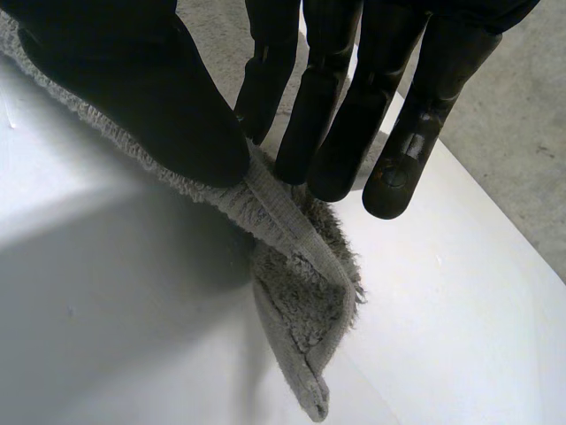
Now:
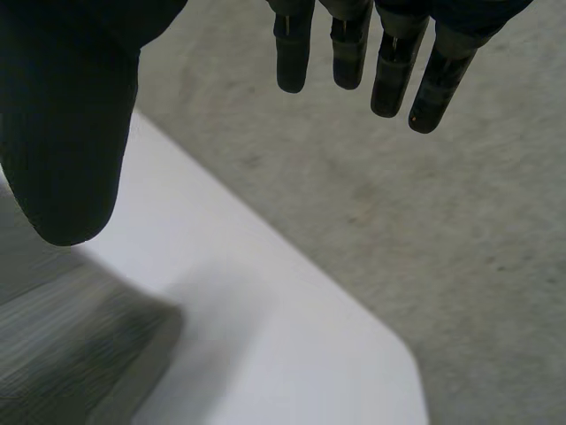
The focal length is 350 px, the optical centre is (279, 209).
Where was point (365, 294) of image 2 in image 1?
[533, 228]
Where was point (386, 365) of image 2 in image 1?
[551, 296]
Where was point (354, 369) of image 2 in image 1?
[525, 289]
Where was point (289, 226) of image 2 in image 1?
[465, 146]
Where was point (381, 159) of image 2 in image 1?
out of view
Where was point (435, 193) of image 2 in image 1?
out of view
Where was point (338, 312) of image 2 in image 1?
[507, 237]
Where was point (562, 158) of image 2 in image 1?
out of view
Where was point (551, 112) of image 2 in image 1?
out of view
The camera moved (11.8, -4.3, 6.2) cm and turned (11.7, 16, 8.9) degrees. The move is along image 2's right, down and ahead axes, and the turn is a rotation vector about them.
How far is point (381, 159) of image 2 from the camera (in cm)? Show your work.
In image 1: out of view, so can't triangulate
Estimated depth ≈ 57.4 cm
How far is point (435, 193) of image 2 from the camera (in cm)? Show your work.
In image 1: out of view, so can't triangulate
Estimated depth ≈ 56.6 cm
